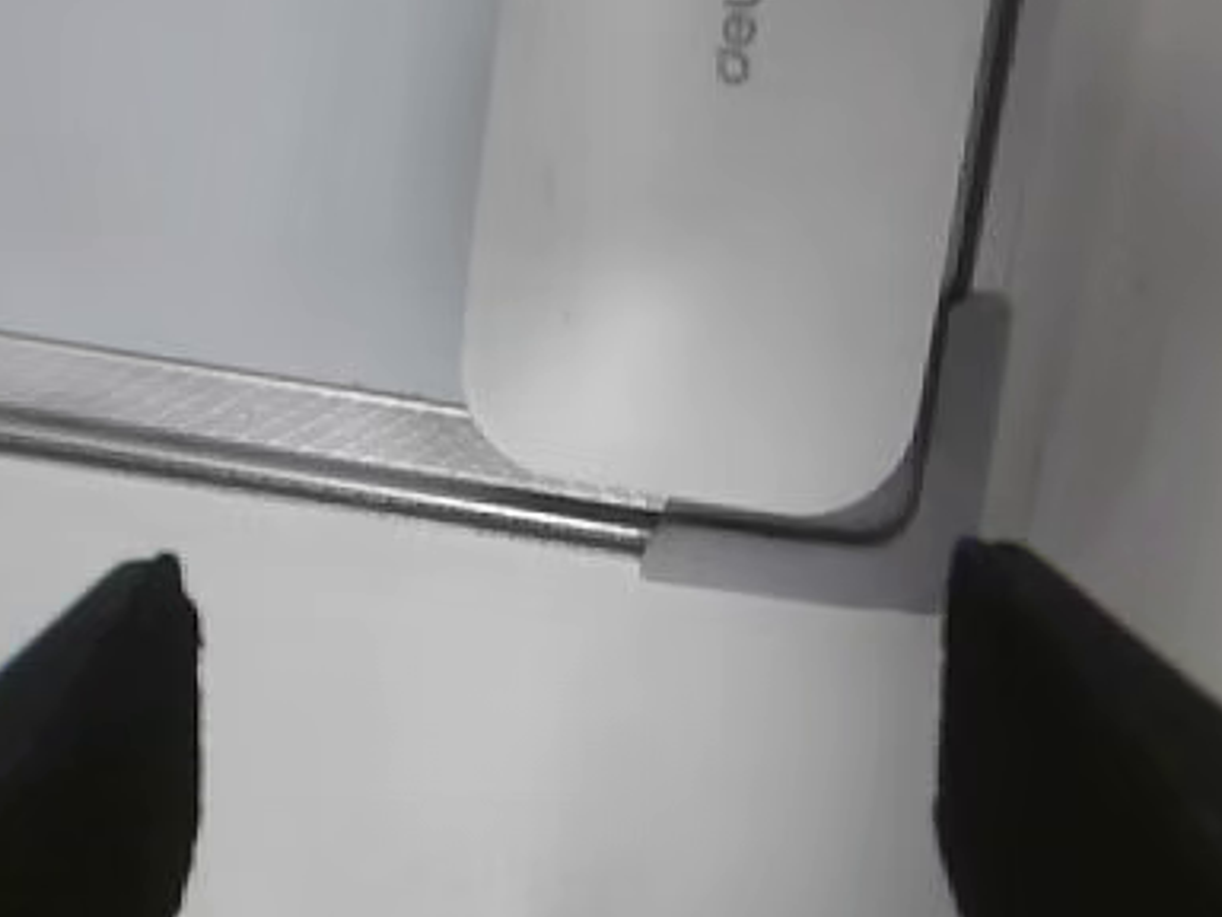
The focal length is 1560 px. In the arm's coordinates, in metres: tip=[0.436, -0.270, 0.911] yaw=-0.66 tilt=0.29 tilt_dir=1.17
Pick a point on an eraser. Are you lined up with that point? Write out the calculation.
Eraser: at (730, 71)
Spot straight below the gripper: (598, 424)
Offset right in the picture ≈ 0.017 m
Offset up in the picture ≈ 0.046 m
Picture right, in the arm's axes = (cos(yaw), sin(yaw)) = (cos(-0.66), sin(-0.66)) = (0.790, -0.613)
Picture up, in the arm's axes = (-sin(yaw), cos(yaw)) = (0.613, 0.790)
Move = offset right × picture right + offset up × picture up = 0.017 × (0.790, -0.613) + 0.046 × (0.613, 0.790) = (0.042, 0.026) m
Target = tip + move = (0.436, -0.270) + (0.042, 0.026) = (0.478, -0.244) m
Length of the move = √(0.042² + 0.026²) = 0.049 m
Lined up (within 0.02 m)? 0.049 ≥ 0.02, so no
